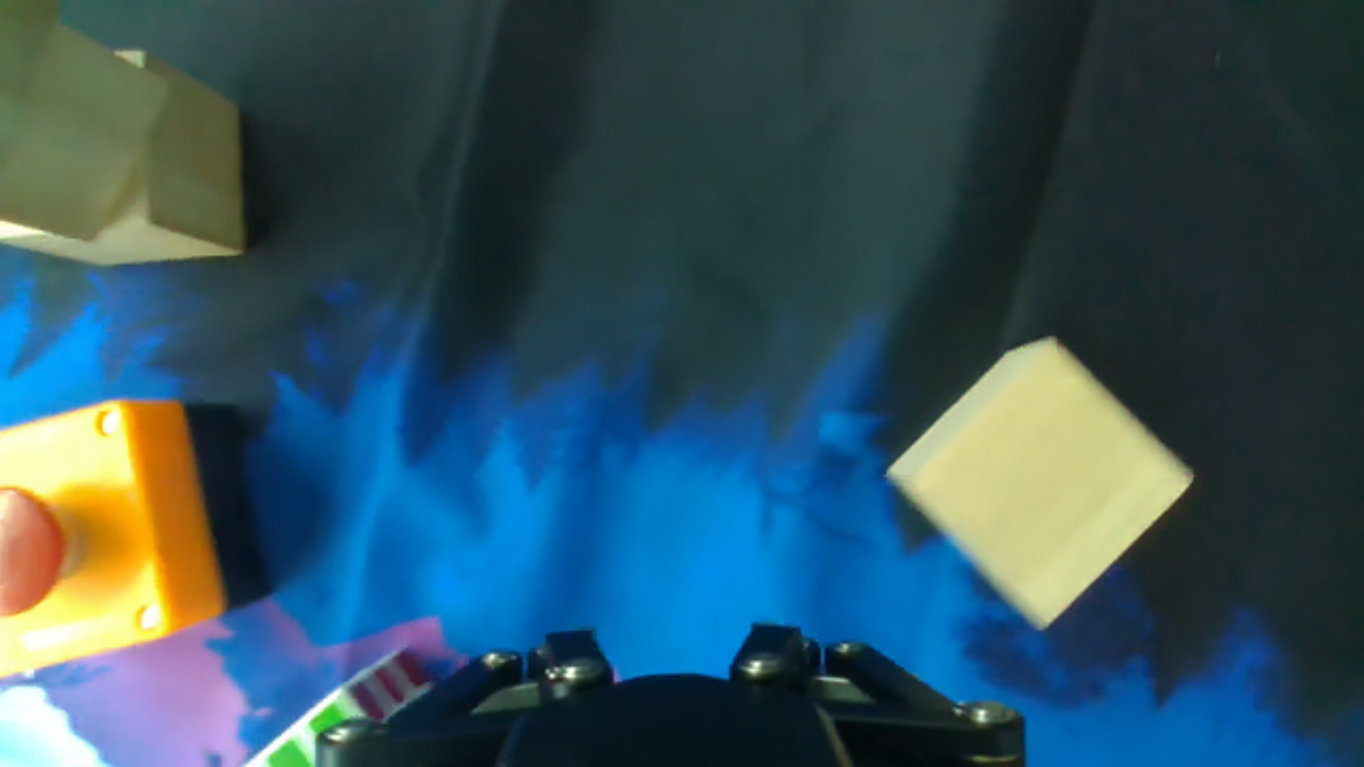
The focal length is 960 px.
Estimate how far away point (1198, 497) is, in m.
0.346
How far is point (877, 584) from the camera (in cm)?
35.3
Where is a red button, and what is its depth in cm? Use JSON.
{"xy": [30, 531], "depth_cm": 29.3}
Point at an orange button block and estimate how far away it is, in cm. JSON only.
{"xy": [96, 461], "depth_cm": 31.3}
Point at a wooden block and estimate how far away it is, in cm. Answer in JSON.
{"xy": [1038, 476], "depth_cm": 29.5}
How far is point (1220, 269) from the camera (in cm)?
34.8
